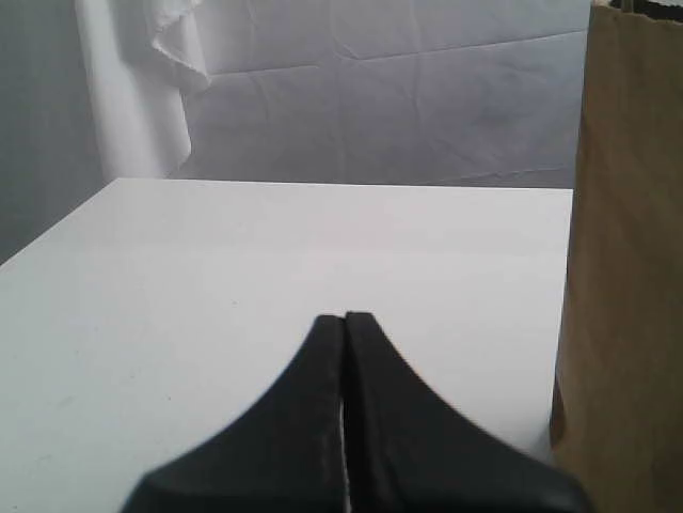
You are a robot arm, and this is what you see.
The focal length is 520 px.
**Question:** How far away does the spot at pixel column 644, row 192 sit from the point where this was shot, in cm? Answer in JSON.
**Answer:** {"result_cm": 19.4}

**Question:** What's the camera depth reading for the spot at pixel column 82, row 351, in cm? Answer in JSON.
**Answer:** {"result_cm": 41.8}

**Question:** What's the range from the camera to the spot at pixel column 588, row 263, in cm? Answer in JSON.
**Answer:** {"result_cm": 25.1}

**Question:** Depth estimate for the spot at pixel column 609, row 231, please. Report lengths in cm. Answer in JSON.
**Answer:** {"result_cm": 22.5}

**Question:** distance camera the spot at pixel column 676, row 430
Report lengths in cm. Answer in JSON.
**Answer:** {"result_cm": 19.2}

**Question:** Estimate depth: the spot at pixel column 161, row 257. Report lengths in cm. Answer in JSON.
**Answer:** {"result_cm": 53.9}

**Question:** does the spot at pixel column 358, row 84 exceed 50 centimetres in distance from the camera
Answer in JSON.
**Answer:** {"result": true}

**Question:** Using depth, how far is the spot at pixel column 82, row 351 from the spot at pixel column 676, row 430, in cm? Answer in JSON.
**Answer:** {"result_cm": 39.6}

